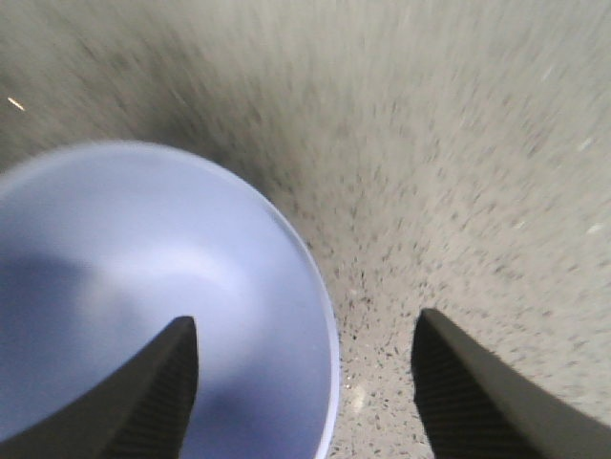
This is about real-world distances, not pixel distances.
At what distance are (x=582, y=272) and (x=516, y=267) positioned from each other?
3.1 cm

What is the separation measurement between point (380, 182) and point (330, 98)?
0.051 metres

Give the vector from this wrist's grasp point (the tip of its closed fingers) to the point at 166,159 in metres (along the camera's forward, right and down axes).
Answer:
(0.050, -0.052, -0.053)

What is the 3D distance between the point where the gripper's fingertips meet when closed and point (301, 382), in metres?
0.075

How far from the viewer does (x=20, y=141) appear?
246 mm

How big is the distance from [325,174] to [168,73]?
0.098 metres

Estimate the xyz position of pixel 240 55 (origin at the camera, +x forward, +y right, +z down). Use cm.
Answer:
(24.6, -3.6, -8.5)

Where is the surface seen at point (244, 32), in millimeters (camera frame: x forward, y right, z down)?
(247, -34, -98)

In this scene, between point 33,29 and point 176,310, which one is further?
point 33,29

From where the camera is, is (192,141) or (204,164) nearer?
(204,164)

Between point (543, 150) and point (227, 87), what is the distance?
0.162 metres

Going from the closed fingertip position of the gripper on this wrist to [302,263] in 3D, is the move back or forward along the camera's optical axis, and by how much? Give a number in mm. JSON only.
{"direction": "forward", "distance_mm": 54}

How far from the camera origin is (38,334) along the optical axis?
0.201 meters

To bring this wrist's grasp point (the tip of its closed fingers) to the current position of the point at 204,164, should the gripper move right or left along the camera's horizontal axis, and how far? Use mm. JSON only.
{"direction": "left", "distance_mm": 37}

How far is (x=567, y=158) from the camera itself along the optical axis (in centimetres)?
23.1

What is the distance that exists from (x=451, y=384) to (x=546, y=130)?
0.184m

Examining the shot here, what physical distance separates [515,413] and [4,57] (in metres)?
0.290

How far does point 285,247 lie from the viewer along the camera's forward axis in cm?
17.7

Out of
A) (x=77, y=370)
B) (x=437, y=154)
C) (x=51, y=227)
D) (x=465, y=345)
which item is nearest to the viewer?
(x=465, y=345)

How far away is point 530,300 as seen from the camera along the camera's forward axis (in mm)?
222

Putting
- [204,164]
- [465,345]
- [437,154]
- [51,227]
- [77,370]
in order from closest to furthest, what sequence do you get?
[465,345] → [204,164] → [51,227] → [77,370] → [437,154]

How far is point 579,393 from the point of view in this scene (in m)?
0.216

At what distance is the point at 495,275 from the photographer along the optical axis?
225 millimetres

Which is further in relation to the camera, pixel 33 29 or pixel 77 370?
pixel 33 29

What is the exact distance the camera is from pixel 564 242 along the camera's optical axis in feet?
0.739

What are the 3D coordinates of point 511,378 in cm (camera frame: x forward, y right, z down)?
(8.2, 3.5, 2.8)

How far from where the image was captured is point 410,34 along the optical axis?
24.3 cm
